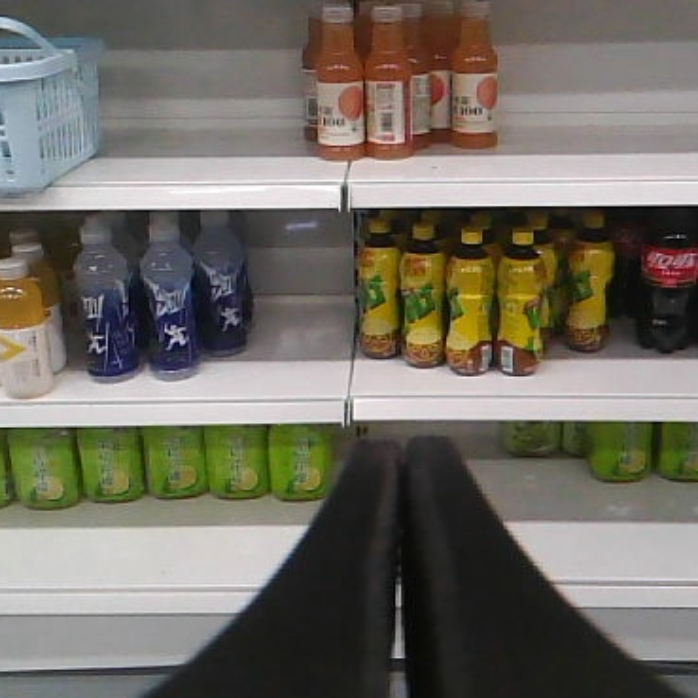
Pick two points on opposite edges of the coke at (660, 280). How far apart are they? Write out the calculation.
True size ≈ 7.3 cm
Endpoints: (642, 279), (694, 282)
Size in pixels = sqrt((694 - 642)^2 + (282 - 279)^2) = 52 px
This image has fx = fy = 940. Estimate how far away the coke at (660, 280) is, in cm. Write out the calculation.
Depth = focal length * true size / size in pixels = 940 * 7.3 / 52 = 132.0 cm
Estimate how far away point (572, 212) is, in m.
1.342
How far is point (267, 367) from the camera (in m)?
1.344
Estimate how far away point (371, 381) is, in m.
1.298
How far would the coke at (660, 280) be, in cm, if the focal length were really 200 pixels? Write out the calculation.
Depth = focal length * true size / size in pixels = 200 * 7.3 / 52 = 28.1 cm
